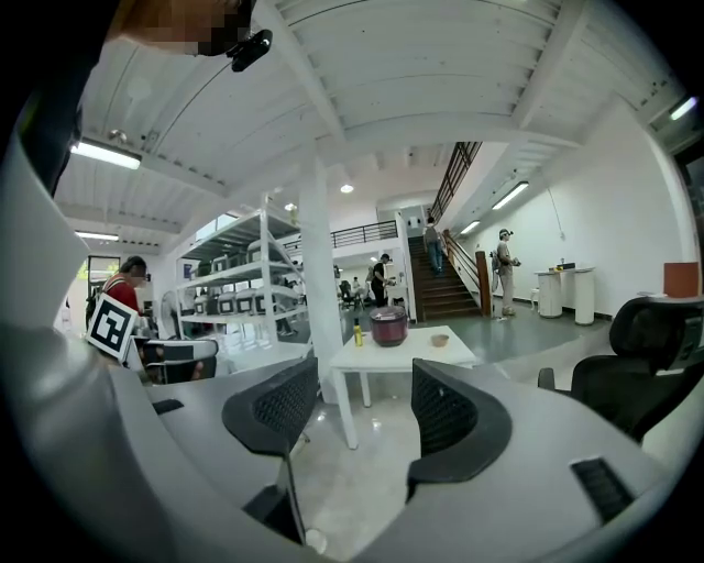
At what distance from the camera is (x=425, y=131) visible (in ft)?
4.375

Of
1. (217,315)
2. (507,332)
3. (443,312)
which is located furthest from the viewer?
(443,312)

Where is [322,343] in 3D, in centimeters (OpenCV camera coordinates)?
(-35.5, 60.2, 148.6)

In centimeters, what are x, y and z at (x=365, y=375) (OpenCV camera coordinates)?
(4.9, 88.9, 141.7)

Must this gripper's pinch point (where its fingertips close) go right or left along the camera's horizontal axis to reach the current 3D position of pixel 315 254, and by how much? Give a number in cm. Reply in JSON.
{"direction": "left", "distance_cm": 41.7}

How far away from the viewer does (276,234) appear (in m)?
1.764

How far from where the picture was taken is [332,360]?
0.934m

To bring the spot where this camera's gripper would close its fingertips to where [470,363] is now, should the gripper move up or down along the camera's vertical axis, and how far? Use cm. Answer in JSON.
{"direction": "down", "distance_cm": 38.2}

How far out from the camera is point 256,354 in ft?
4.548

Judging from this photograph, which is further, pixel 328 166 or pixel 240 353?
pixel 328 166

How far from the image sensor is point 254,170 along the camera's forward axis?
5.884 ft

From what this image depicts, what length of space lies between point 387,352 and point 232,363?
1.393 metres

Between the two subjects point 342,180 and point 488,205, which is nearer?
point 488,205

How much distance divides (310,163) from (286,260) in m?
1.108

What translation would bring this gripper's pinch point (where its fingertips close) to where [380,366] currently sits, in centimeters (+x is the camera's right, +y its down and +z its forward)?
(11.1, 40.9, 71.4)

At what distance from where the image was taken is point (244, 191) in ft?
6.156

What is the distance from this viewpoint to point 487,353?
151.6 centimetres

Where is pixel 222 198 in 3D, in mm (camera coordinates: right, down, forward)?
(-2053, -1217, 1905)

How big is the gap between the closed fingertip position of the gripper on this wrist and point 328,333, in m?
1.486

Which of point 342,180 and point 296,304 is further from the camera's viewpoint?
point 342,180

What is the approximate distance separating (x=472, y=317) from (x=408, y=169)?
7345 millimetres

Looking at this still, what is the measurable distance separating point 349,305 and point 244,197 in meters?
5.388

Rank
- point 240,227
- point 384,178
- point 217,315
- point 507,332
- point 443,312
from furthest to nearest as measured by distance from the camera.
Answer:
point 384,178
point 443,312
point 507,332
point 217,315
point 240,227

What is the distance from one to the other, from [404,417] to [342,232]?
774.9cm

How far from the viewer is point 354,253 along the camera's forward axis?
7.623 m

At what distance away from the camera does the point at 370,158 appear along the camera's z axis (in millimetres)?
6323

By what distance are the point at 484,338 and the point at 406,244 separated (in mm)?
2155
